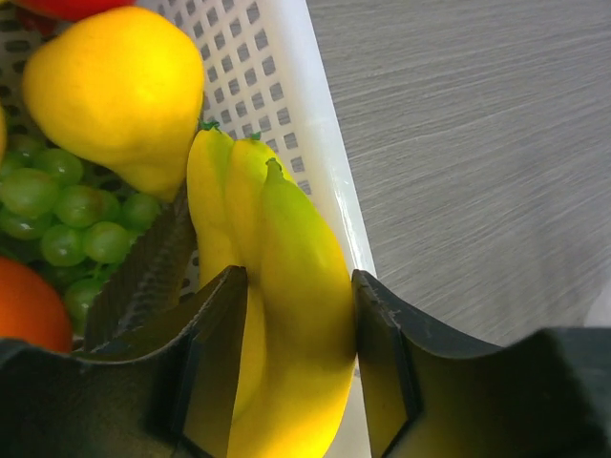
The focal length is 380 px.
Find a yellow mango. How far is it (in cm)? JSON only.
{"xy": [119, 91], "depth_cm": 13.7}
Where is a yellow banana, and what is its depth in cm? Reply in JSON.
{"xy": [286, 315], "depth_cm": 11.6}
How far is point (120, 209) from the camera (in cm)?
17.7
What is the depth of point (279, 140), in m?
0.16
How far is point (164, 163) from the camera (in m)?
0.17
